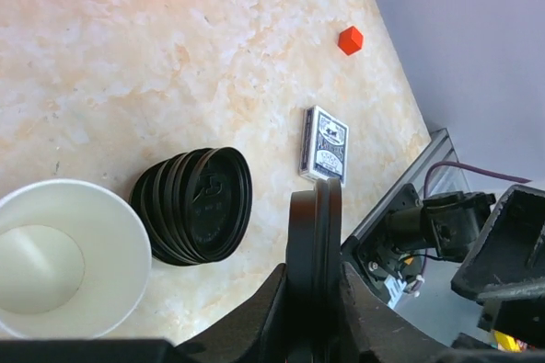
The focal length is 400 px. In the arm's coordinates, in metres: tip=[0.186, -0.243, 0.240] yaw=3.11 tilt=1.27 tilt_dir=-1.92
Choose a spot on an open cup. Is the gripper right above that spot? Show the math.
Open cup: at (59, 258)
Going straight down, the gripper lands at: (104, 299)
Gap right in the image ≈ -0.036 m
Gap up in the image ≈ 0.028 m
Image right, in the arm's axes = (cos(yaw), sin(yaw)) = (cos(3.11), sin(3.11)) = (-1.000, 0.032)
Image up, in the arm's axes = (-sin(yaw), cos(yaw)) = (-0.032, -1.000)
Move = gap right * image right + gap up * image up = -0.036 * (-1.000, 0.032) + 0.028 * (-0.032, -1.000) = (0.035, -0.029) m
Goal = tip + move = (0.186, -0.243) + (0.035, -0.029) = (0.221, -0.272) m
Distance to move = sqrt(0.035^2 + (-0.029)^2) = 0.045 m
Lined up (within 0.02 m)? 0.045 >= 0.02, so no
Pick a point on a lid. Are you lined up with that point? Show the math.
Lid: at (315, 220)
Going straight down, the gripper lands at: (104, 299)
Gap right in the image ≈ -0.016 m (as if seen from straight overhead; perspective puts the point's pixel right of the landing spot)
Gap up in the image ≈ 0.013 m
Image right, in the arm's axes = (cos(yaw), sin(yaw)) = (cos(3.11), sin(3.11)) = (-1.000, 0.032)
Image up, in the arm's axes = (-sin(yaw), cos(yaw)) = (-0.032, -1.000)
Move = gap right * image right + gap up * image up = -0.016 * (-1.000, 0.032) + 0.013 * (-0.032, -1.000) = (0.016, -0.014) m
Goal = tip + move = (0.186, -0.243) + (0.016, -0.014) = (0.202, -0.257) m
Distance to move = sqrt(0.016^2 + (-0.014)^2) = 0.021 m
Lined up (within 0.02 m)? 0.021 >= 0.02, so no
